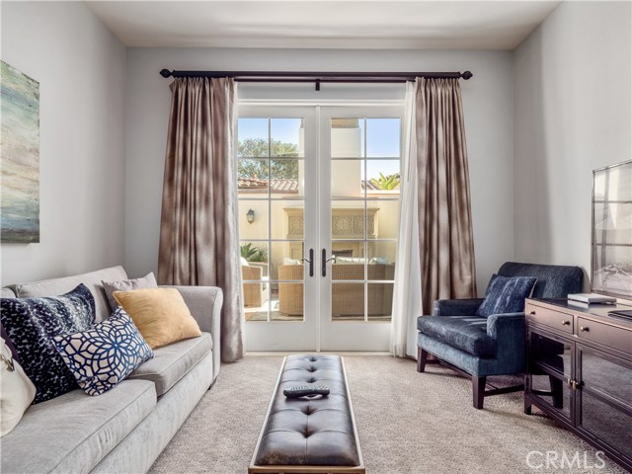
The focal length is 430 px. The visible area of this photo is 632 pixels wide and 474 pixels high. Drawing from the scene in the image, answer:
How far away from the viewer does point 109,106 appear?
3.72 metres

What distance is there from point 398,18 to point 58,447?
11.9 feet

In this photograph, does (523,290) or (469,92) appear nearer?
(523,290)

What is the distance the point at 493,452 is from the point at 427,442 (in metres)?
0.33

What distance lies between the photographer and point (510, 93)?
13.5 ft

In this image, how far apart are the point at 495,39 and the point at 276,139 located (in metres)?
2.20

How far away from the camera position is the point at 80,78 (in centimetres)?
324

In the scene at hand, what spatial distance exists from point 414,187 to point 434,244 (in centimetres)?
56

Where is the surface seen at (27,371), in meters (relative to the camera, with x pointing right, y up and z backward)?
(-1.17, -0.55, -1.75)

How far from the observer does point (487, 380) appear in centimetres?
338

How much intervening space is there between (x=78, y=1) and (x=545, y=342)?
400 centimetres

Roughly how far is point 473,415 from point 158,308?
2066 mm

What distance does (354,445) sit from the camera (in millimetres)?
1521

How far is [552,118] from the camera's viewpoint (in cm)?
350

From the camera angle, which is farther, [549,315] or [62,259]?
[62,259]

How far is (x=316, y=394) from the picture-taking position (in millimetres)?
1946

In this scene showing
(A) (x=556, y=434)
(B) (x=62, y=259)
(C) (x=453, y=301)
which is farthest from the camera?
(C) (x=453, y=301)

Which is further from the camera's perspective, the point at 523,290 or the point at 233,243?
the point at 233,243

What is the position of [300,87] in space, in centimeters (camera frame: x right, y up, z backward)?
(-15, 142, -407)

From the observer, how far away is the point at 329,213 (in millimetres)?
4145

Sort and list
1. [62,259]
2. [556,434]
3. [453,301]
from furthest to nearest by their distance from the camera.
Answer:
[453,301] → [62,259] → [556,434]

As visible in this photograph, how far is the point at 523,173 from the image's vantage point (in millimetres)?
3947

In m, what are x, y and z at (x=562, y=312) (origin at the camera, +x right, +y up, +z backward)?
(1.34, -0.41, -2.34)
